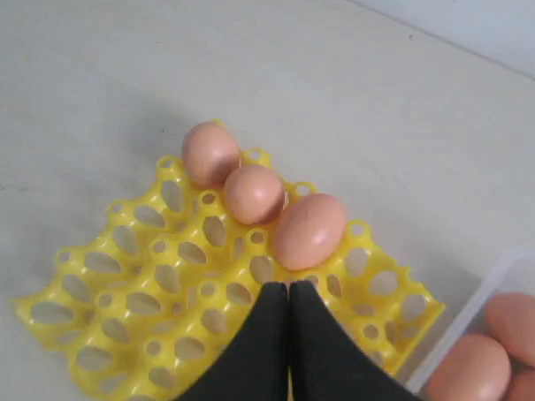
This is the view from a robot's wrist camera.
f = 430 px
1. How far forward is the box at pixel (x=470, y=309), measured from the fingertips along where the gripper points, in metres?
0.134 metres.
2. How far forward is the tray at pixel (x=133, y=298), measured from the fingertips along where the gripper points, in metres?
0.161 metres.
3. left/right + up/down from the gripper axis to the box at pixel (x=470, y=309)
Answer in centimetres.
Right 12.0 centimetres / down 9.4 centimetres.
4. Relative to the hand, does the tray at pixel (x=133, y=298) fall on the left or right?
Left.
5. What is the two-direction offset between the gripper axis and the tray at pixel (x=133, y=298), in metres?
Left 0.103 metres / down 0.103 metres.
